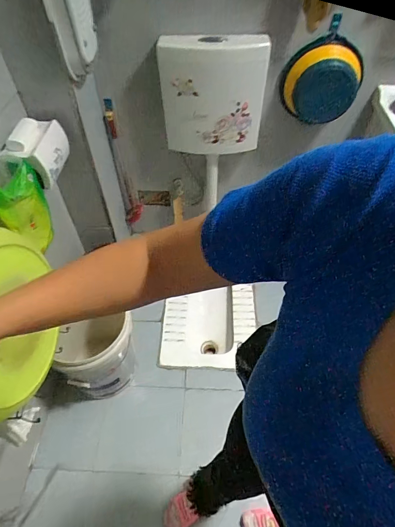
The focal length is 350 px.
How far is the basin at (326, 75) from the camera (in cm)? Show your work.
Edges: (289, 113), (355, 47)
Actual size ≈ 35.4 cm
Size in pixels = √((355 − 289)² + (113 − 47)²) = 93 px
Distance = focal length × actual size / size in pixels = 350 × 35.4 / 93 = 133.2 cm
